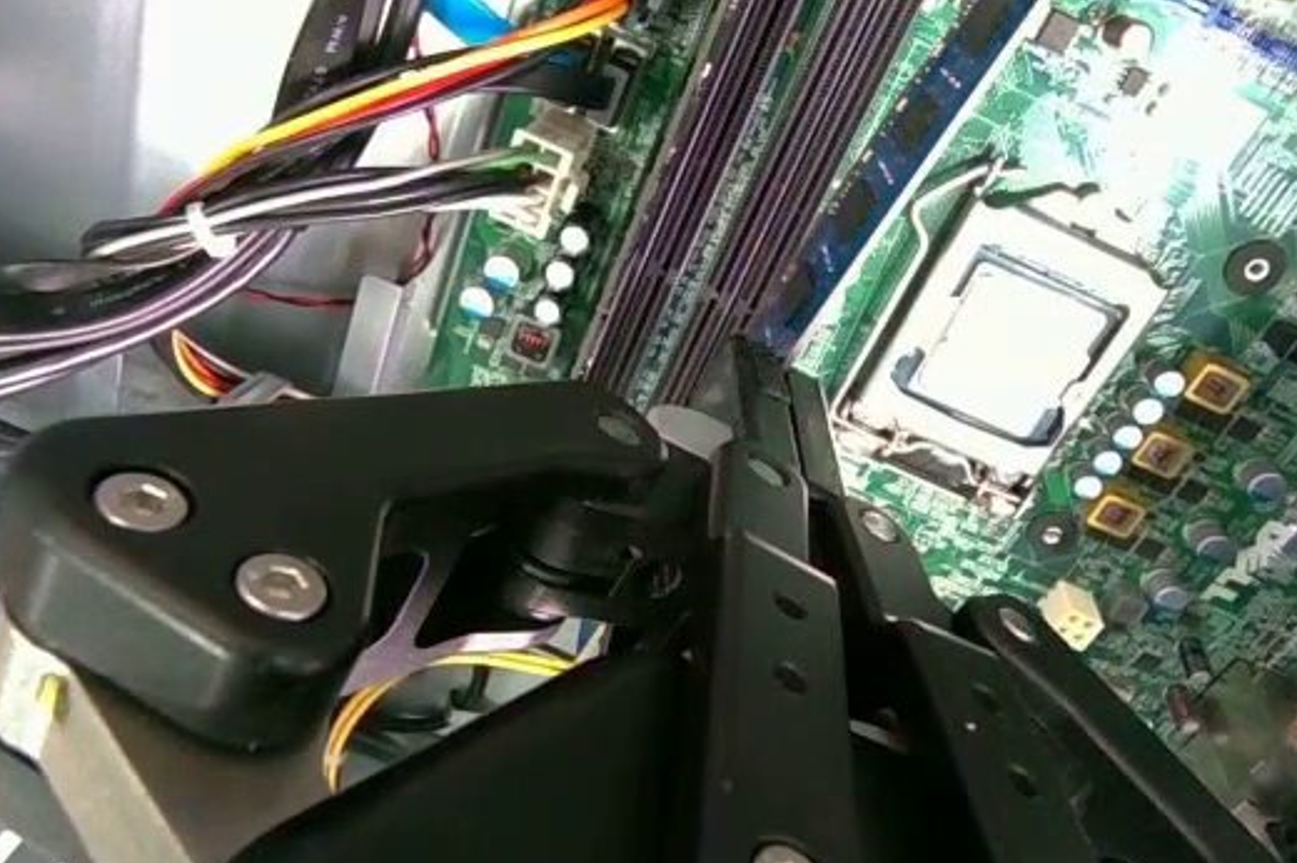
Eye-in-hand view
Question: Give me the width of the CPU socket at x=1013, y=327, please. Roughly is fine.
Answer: 0.05 metres

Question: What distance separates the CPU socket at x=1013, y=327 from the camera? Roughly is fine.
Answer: 0.21 metres

